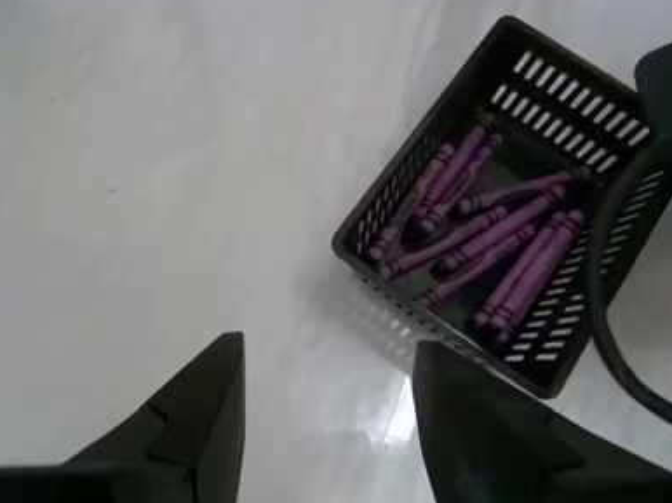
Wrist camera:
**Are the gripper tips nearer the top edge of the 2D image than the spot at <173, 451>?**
yes

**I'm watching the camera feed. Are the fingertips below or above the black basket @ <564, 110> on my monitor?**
below

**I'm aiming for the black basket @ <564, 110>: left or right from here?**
right

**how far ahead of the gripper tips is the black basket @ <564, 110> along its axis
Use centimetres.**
around 21.3 centimetres

